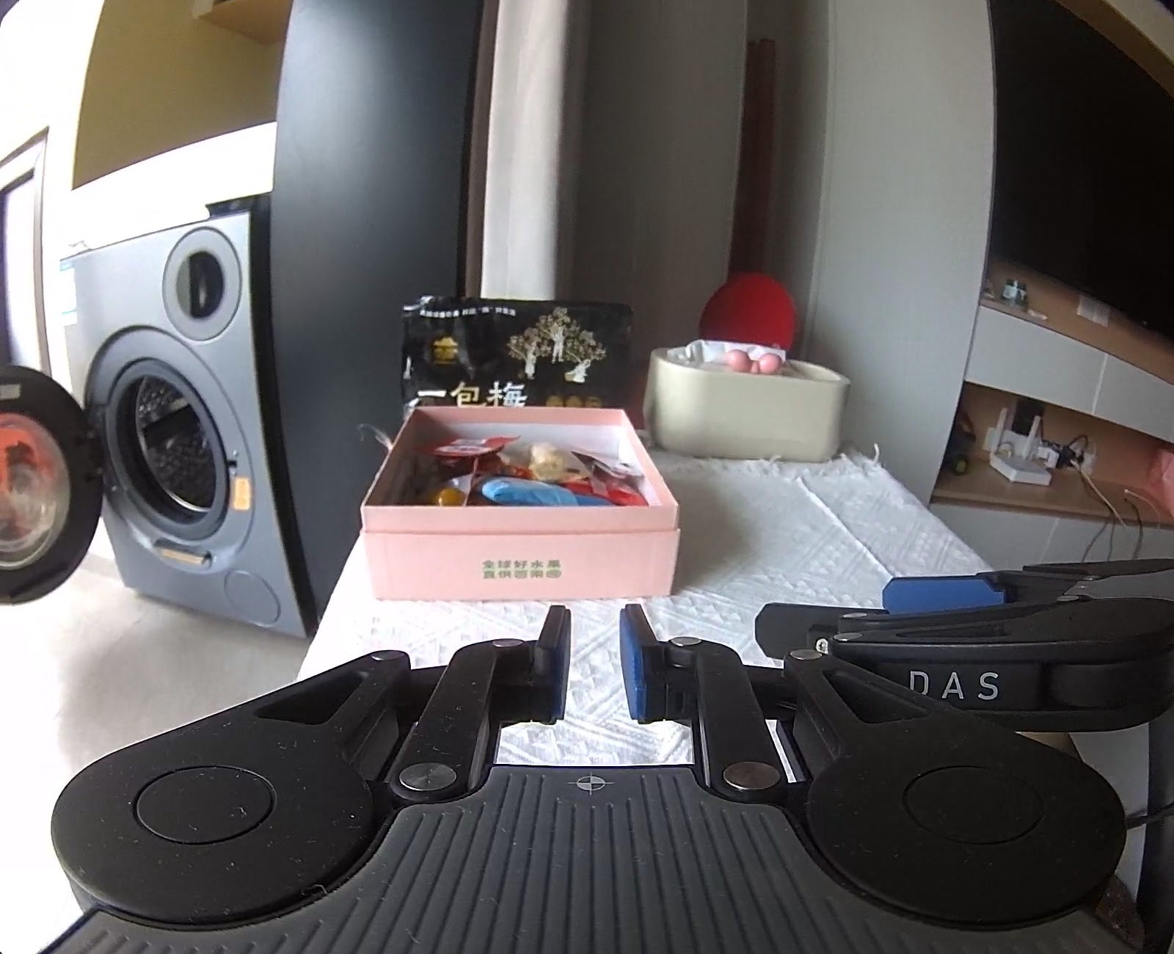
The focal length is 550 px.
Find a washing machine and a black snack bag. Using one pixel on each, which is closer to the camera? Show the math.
Washing machine: at (165, 445), depth ≈ 91.4 cm
Black snack bag: at (503, 352), depth ≈ 54.3 cm
Comparison: 54.3 < 91.4
Closer: black snack bag
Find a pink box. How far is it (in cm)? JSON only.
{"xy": [422, 551], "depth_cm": 32.5}
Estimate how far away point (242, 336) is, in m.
0.710
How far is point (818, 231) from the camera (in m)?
1.014
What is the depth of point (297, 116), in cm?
58.3
